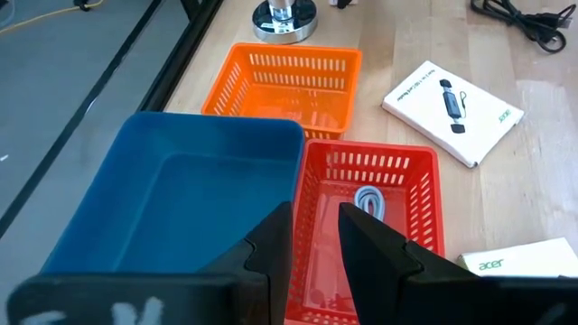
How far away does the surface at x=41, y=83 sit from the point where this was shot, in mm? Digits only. 1734
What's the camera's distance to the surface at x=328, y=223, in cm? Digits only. 27.0
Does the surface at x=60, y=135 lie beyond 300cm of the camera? no
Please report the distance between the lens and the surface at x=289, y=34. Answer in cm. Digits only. 40.2
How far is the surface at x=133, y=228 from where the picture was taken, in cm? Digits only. 28.5
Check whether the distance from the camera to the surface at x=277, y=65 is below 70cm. yes
